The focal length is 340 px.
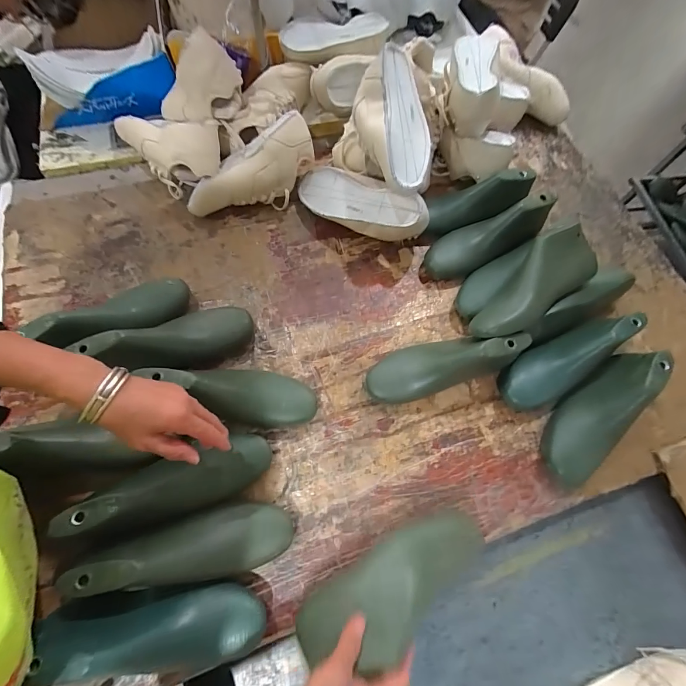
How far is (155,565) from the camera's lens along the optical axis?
37.3cm

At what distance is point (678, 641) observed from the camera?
0.49 meters

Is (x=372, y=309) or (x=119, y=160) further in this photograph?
(x=119, y=160)

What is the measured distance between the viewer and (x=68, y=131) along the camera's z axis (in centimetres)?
70.9

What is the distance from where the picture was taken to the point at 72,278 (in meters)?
0.59

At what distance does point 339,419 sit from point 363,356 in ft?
0.37

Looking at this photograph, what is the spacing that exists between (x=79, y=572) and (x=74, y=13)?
1083 mm

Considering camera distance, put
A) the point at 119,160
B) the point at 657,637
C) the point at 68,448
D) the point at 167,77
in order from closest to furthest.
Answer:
the point at 68,448
the point at 657,637
the point at 167,77
the point at 119,160

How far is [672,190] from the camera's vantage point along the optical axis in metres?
1.30

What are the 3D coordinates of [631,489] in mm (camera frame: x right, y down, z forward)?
(464, 235, 549)

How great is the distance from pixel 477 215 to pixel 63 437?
73.3cm

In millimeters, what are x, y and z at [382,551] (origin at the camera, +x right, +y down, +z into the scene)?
(50, 264, 432)

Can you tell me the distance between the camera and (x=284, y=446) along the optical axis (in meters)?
0.51

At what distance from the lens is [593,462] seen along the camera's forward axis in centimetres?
50.9

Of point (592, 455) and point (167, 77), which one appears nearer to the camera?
point (592, 455)

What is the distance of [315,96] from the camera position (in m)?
0.72

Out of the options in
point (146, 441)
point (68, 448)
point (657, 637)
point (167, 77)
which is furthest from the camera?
point (167, 77)

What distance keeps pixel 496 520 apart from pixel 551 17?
1645 millimetres

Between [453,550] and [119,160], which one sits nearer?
[453,550]

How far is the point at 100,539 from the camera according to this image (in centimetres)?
44.4

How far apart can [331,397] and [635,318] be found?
48.2 centimetres

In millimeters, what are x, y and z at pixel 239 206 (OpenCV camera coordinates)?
(-199, -260, 654)

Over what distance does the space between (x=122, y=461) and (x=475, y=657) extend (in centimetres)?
55.1
